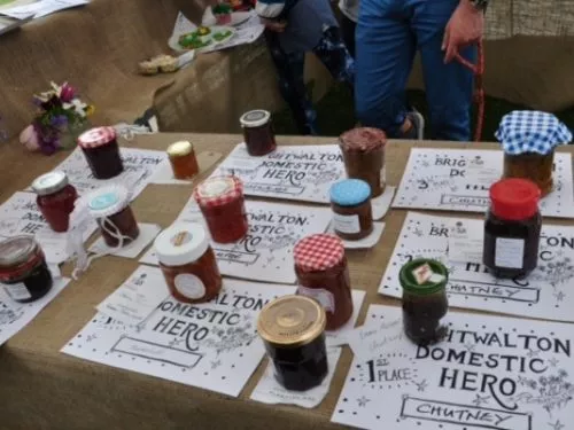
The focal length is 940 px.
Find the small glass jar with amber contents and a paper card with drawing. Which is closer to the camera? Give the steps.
Small glass jar with amber contents: pixel (295, 341), depth ≈ 106.2 cm
Paper card with drawing: pixel (184, 337), depth ≈ 123.2 cm
Depths: 106.2 < 123.2
Closer: small glass jar with amber contents
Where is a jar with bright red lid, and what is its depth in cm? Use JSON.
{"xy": [512, 228], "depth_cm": 116.2}
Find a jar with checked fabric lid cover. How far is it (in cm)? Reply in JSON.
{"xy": [325, 275], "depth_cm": 114.6}
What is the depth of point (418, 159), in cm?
153.5
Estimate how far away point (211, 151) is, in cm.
170.0
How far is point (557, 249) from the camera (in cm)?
126.0
